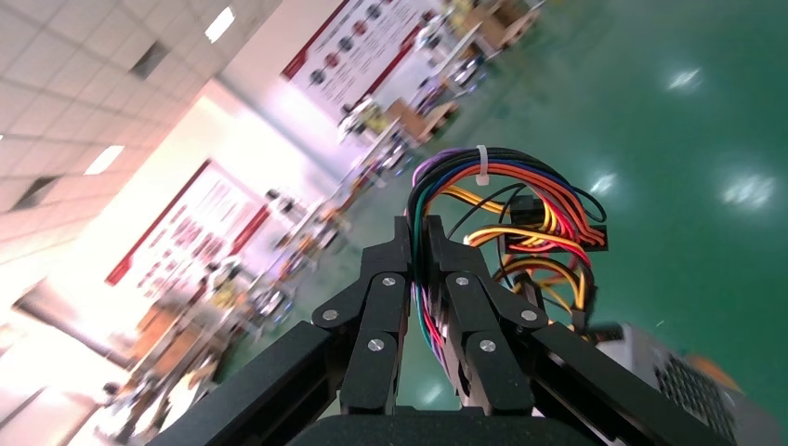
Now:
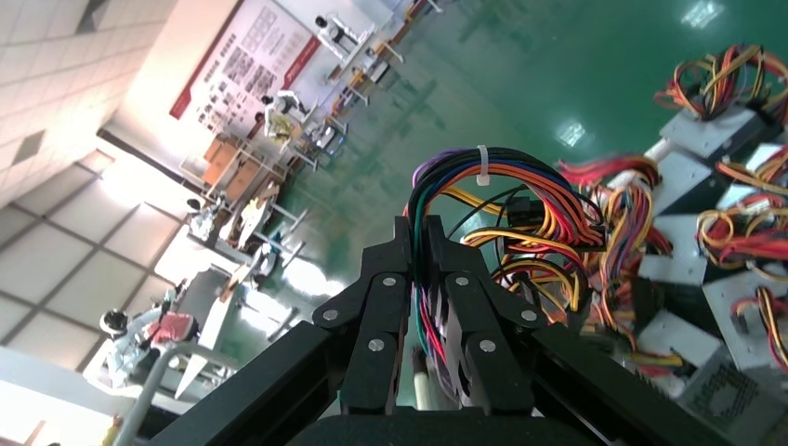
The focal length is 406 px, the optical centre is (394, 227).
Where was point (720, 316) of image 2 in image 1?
out of view
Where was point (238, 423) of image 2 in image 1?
on the gripper
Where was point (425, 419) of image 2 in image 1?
on the gripper
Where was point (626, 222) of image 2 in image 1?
out of view
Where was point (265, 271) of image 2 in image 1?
out of view
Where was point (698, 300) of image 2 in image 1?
out of view
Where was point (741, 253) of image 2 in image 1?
out of view
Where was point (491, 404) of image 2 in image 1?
on the gripper
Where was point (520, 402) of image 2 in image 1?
on the gripper
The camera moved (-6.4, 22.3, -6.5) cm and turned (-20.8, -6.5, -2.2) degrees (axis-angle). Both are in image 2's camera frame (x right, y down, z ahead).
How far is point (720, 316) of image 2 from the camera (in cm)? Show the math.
Match in image 1: out of view, so can't triangulate
Depth by eye ≈ 37.8 cm
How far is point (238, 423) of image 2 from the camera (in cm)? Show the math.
Match in image 1: it moves with the camera, so can't triangulate
Depth by eye ≈ 7.6 cm
